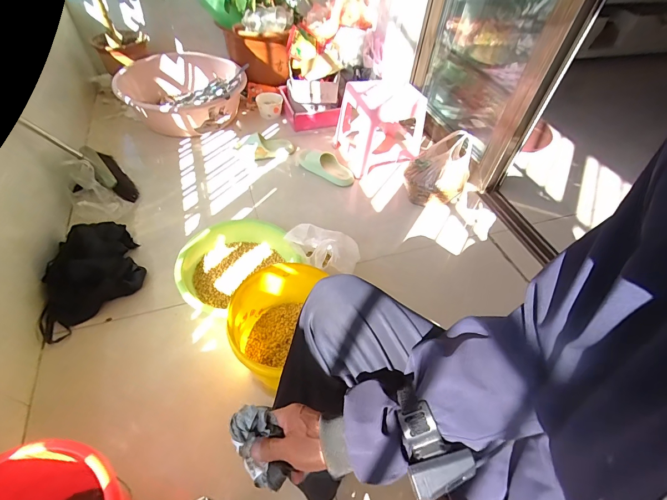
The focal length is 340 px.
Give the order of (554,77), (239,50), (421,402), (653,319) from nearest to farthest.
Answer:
1. (653,319)
2. (421,402)
3. (554,77)
4. (239,50)

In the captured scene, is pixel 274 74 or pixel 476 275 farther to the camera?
pixel 274 74

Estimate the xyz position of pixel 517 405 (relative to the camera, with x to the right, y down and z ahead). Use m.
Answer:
(0.184, 0.156, 0.337)

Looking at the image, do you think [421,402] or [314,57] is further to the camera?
[314,57]

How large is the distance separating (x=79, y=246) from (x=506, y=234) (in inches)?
52.61

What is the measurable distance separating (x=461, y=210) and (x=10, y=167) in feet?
4.772

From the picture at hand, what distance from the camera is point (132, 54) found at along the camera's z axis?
63.49 inches

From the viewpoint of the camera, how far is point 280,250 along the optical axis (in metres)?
1.073

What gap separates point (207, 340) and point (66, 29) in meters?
1.542

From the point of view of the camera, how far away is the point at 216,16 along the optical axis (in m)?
1.431

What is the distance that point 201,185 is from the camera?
50.29 inches

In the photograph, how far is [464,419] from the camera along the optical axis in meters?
0.351

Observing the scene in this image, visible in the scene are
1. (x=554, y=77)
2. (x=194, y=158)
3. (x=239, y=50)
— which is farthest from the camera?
(x=239, y=50)

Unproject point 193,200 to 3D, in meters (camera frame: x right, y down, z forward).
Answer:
(-0.508, -0.180, 1.222)

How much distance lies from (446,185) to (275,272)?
78.1cm

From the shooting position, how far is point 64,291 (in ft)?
2.848

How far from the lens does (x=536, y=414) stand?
344mm

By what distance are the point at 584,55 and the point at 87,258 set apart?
2735mm

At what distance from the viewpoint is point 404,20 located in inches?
55.23

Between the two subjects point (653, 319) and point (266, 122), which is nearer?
point (653, 319)

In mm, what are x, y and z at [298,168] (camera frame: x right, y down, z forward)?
(-144, -333, 1380)

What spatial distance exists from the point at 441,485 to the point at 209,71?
1.799 meters

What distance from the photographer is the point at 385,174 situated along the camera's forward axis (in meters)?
1.476
